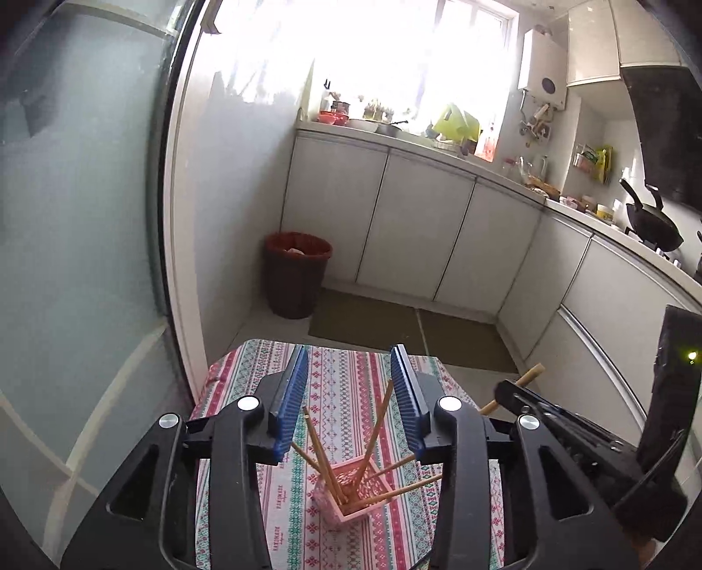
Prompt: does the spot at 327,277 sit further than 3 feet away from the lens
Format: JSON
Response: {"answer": true}

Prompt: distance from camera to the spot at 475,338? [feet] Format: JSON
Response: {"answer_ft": 4.1}

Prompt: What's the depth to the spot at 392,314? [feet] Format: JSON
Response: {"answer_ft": 4.2}

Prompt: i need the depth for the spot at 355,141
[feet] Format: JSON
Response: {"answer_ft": 3.2}

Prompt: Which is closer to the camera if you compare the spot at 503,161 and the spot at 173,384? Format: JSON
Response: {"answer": "spot at 173,384"}

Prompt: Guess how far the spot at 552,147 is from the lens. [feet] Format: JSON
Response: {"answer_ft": 4.0}

